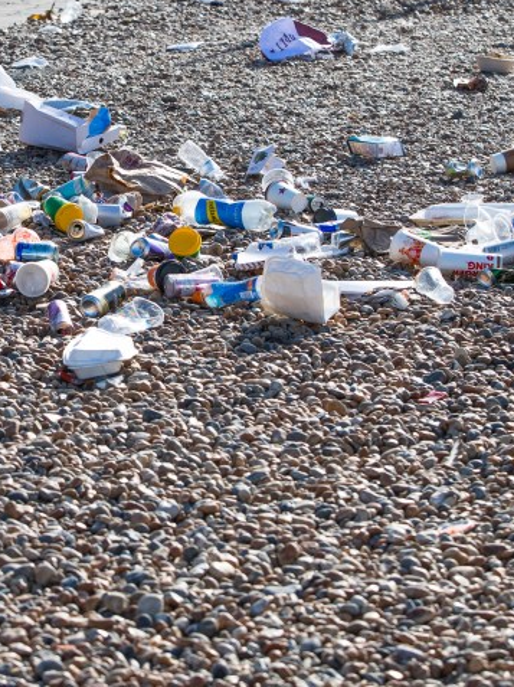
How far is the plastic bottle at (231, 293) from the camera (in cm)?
971.9
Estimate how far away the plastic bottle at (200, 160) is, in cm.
1288.3
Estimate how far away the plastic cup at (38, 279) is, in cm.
987.5
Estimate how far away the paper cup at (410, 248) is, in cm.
1039.1
